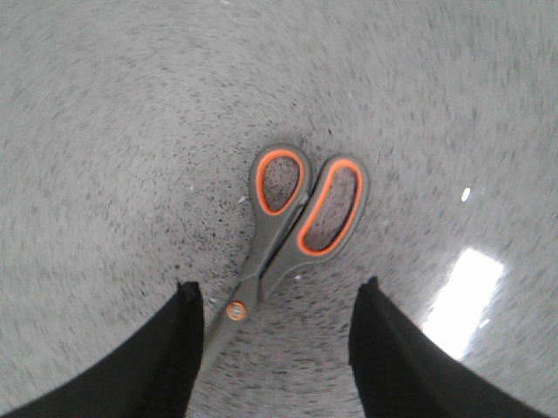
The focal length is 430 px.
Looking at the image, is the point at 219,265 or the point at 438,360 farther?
the point at 219,265

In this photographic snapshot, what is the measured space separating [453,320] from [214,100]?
21.1 centimetres

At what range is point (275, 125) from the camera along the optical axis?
0.295 metres

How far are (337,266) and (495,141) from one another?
126mm

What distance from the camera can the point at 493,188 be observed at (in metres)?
0.266

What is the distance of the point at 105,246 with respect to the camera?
0.297 meters

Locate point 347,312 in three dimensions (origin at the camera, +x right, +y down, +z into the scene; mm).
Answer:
(42, 74, 266)

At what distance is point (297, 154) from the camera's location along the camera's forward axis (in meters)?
0.278

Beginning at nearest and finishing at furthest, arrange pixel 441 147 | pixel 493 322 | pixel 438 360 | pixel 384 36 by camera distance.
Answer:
pixel 438 360
pixel 493 322
pixel 441 147
pixel 384 36

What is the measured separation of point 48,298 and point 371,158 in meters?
0.237

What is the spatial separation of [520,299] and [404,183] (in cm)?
9.3

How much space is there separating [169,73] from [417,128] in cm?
17.9

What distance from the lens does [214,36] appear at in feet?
1.038

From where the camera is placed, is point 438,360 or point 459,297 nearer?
point 438,360

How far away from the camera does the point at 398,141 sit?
28.0 centimetres

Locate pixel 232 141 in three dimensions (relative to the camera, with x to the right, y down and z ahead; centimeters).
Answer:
(-3.3, -3.5, 29.8)

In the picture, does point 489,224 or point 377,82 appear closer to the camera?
point 489,224

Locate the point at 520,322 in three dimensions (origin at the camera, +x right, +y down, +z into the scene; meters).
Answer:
(0.139, 0.075, 0.250)

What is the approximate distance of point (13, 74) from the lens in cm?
33.5

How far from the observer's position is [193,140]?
0.302 meters

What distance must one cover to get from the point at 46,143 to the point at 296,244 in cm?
20.1

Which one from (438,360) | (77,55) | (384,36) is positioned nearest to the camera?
(438,360)

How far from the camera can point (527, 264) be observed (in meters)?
0.255
